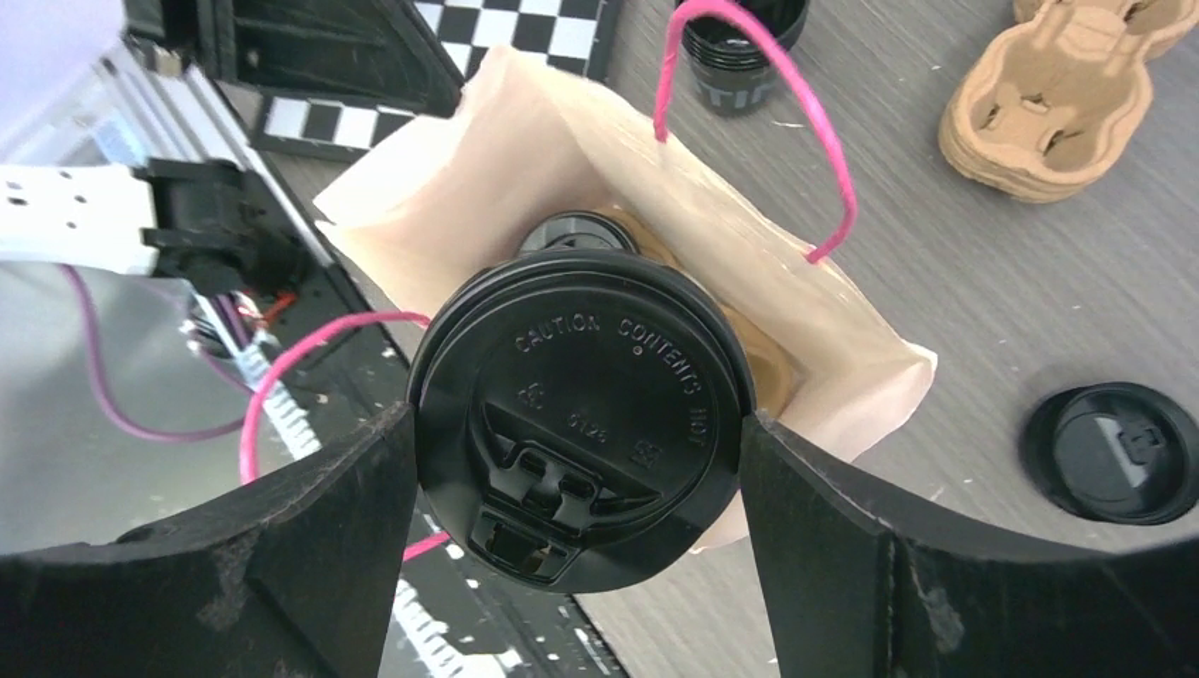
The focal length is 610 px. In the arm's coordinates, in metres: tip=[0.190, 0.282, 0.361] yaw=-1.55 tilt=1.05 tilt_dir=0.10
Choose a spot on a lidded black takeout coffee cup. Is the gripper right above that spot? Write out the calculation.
Lidded black takeout coffee cup: pixel (578, 411)
Spot straight below the gripper: (579, 420)
Offset right in the picture ≈ 0.001 m
Offset up in the picture ≈ 0.002 m
Picture right, in the arm's axes = (cos(yaw), sin(yaw)) = (cos(-1.55), sin(-1.55)) = (0.021, -1.000)
Picture up, in the arm's axes = (-sin(yaw), cos(yaw)) = (1.000, 0.021)
Move = offset right × picture right + offset up × picture up = 0.001 × (0.021, -1.000) + 0.002 × (1.000, 0.021) = (0.002, -0.001) m
Goal = tip + move = (0.190, 0.282) + (0.002, -0.001) = (0.192, 0.281) m
Distance to move = √(0.002² + (-0.001)²) = 0.002 m
Lined up (within 0.02 m)? 0.002 < 0.02, so yes
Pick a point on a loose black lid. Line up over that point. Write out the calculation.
Loose black lid: pixel (1117, 452)
Spot straight below the gripper: (579, 420)
Offset right in the picture ≈ 0.311 m
Offset up in the picture ≈ -0.010 m
Picture right, in the arm's axes = (cos(yaw), sin(yaw)) = (cos(-1.55), sin(-1.55)) = (0.021, -1.000)
Picture up, in the arm's axes = (-sin(yaw), cos(yaw)) = (1.000, 0.021)
Move = offset right × picture right + offset up × picture up = 0.311 × (0.021, -1.000) + (-0.010) × (1.000, 0.021) = (-0.003, -0.311) m
Goal = tip + move = (0.190, 0.282) + (-0.003, -0.311) = (0.187, -0.029) m
Distance to move = √((-0.003)² + (-0.311)²) = 0.311 m
Lined up before moving (within 0.02 m)? 0.311 ≥ 0.02, so no
